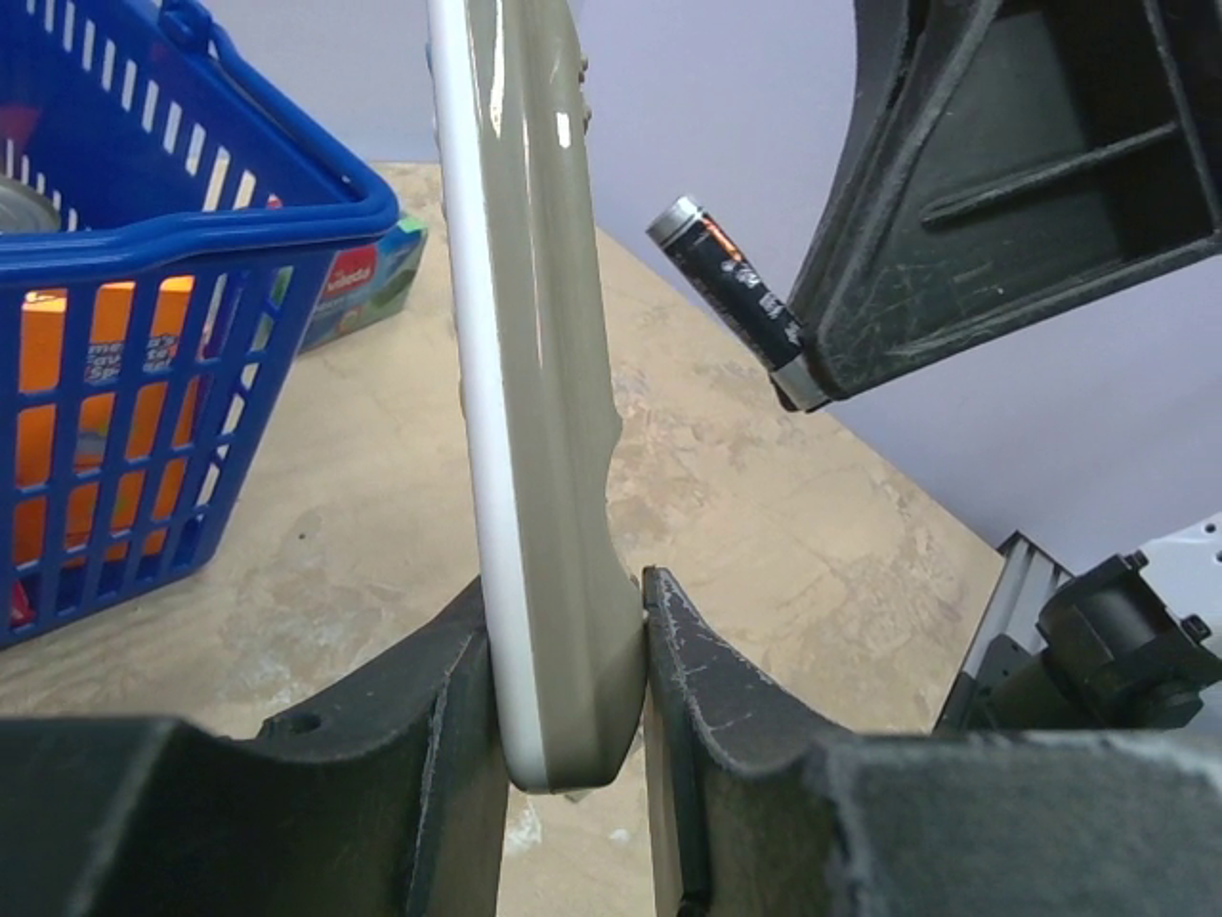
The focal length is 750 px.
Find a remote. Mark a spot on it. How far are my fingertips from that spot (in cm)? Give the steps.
Where the fingertips would meet: at (581, 587), depth ≈ 14.8 cm
Remote: at (537, 383), depth ≈ 10.1 cm
Ahead = object depth − fingertip depth = 10.1 − 14.8 = -4.7 cm
Right of the fingertips ≈ -0.3 cm
Down from the fingertips ≈ -3.5 cm
Distance = √(ahead² + right² + down²) = √((-4.7)² + (-0.3)² + (-3.5)²) = 5.9 cm
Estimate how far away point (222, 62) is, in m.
0.271
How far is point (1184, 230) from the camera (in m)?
0.134
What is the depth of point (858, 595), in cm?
56.5
